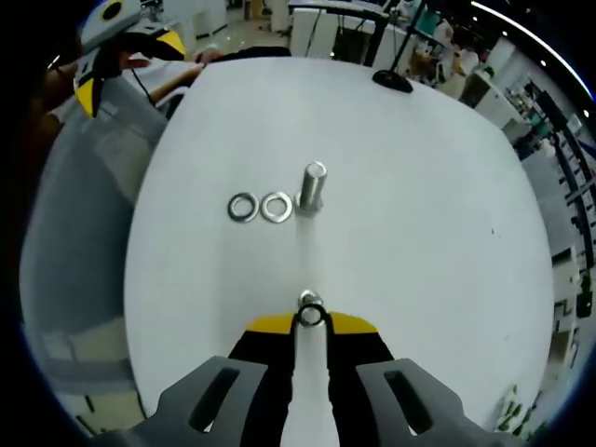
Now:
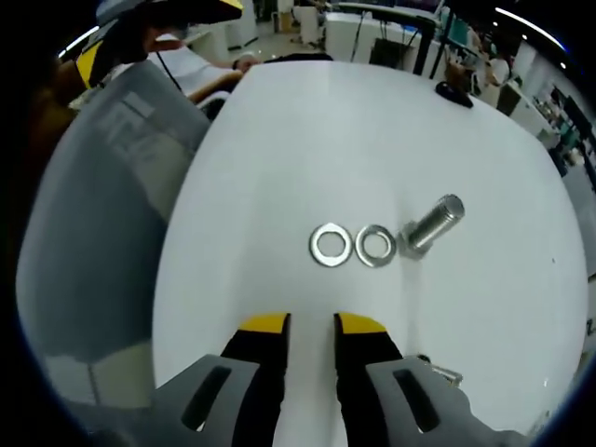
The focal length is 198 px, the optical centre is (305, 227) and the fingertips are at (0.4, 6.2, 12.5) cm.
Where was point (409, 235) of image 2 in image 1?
[299, 196]
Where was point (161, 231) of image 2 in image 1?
[128, 213]
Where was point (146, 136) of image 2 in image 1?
[112, 130]
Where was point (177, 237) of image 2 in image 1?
[143, 221]
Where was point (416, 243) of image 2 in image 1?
[305, 202]
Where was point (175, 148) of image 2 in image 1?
[138, 141]
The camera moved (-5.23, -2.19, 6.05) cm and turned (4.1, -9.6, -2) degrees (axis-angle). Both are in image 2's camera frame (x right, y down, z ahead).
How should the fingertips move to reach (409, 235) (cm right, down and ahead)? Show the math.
Match in image 1: (299, 196)
Lens distortion: too large to triangulate
Estimated depth ≈ 14.4 cm
Right of the camera ≈ 8.4 cm
Down from the camera ≈ 0.6 cm
Offset = (right, down, depth) - fingertips = (8.4, 0.6, 14.4) - (0.4, 6.2, 12.5) = (8.0, -5.6, 1.9) cm
Between the fingers? no
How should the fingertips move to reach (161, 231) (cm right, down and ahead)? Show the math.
Match in image 1: (128, 213)
Lens distortion: too large to triangulate
Estimated depth ≈ 18.1 cm
Right of the camera ≈ -16.3 cm
Down from the camera ≈ 0.4 cm
Offset = (right, down, depth) - fingertips = (-16.3, 0.4, 18.1) - (0.4, 6.2, 12.5) = (-16.7, -5.8, 5.6) cm
Between the fingers? no
